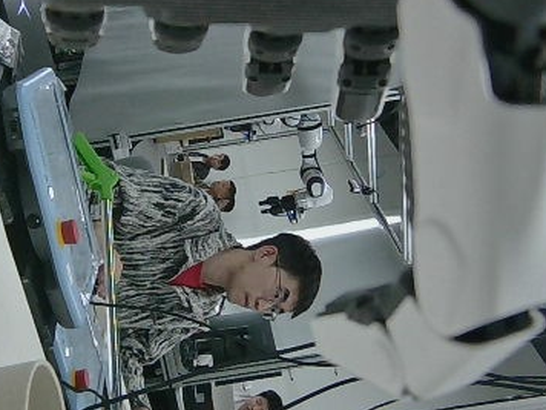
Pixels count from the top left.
(1) What's the range from the camera to the surface at (468, 192)? Give it in cm.
Solution: Depth: 10.3 cm.
(2) closer to camera: the surface at (410, 324) or the surface at (436, 51)?
Solution: The surface at (436, 51) is the nearer one.
(3) distance from camera to the surface at (373, 344)? Give it in cm.
Solution: Estimated at 15.5 cm.
(4) What's the distance from my viewpoint to the surface at (485, 177)? Give it in cm.
Solution: Roughly 10.0 cm.
(5) For the log: distance between the surface at (410, 324) and the surface at (373, 344)? Give it in cm.
Solution: I'd say 1.6 cm.
(6) How far back from the lens is the surface at (425, 381)? Give it in cm.
Solution: The depth is 14.8 cm.
